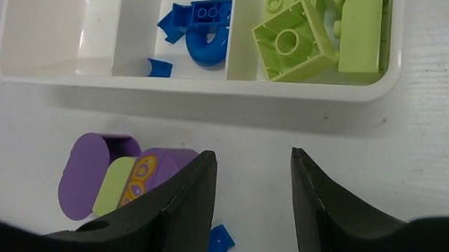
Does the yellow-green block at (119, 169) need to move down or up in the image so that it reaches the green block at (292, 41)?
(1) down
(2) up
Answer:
2
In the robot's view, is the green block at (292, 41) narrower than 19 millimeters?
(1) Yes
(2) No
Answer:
2
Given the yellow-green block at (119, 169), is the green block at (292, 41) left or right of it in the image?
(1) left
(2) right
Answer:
2
